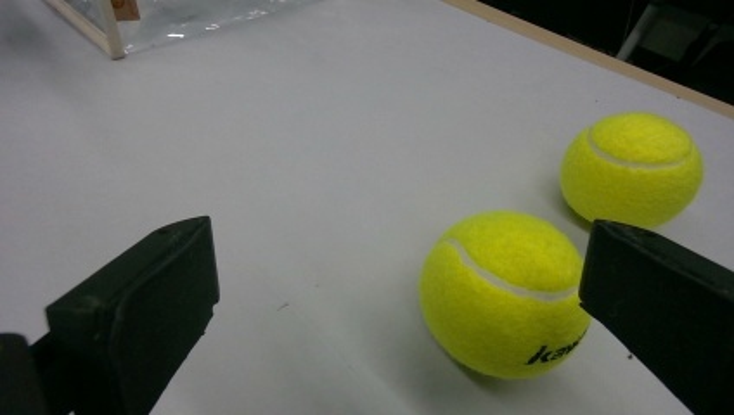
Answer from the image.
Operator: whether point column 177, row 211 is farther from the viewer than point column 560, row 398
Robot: yes
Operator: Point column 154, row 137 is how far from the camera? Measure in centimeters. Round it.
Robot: Looks like 25 cm.
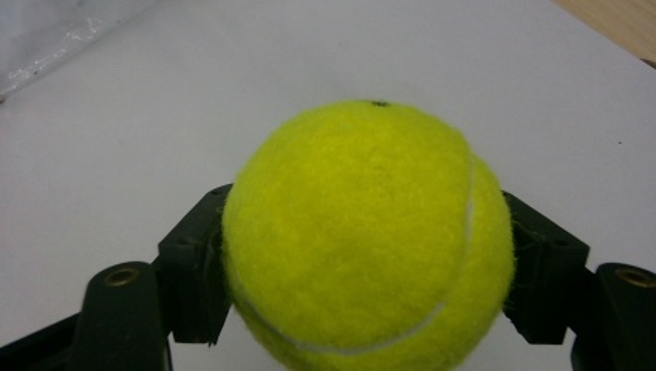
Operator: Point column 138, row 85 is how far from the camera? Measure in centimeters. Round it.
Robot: Looks like 22 cm.
